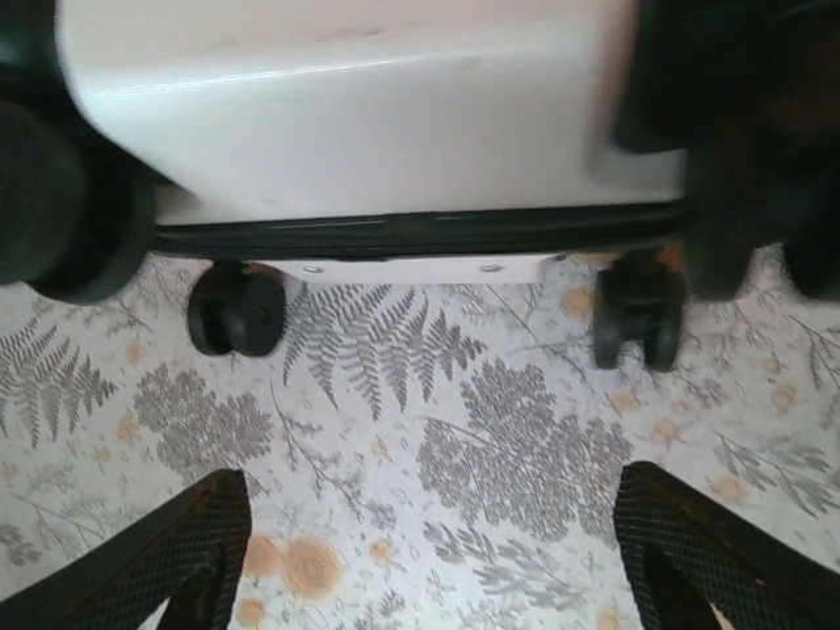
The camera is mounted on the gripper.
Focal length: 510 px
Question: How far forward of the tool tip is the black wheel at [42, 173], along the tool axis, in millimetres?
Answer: roughly 72 millimeters

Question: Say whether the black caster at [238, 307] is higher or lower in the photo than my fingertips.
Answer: higher

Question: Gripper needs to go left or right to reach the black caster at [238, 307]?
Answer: left

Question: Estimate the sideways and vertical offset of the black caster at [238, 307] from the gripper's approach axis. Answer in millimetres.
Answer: left by 107 millimeters, down by 53 millimeters

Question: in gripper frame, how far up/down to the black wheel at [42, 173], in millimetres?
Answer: up by 45 millimeters

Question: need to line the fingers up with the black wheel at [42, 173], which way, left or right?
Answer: left

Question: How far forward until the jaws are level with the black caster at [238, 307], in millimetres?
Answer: roughly 191 millimeters

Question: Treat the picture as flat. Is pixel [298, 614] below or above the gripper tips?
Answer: below

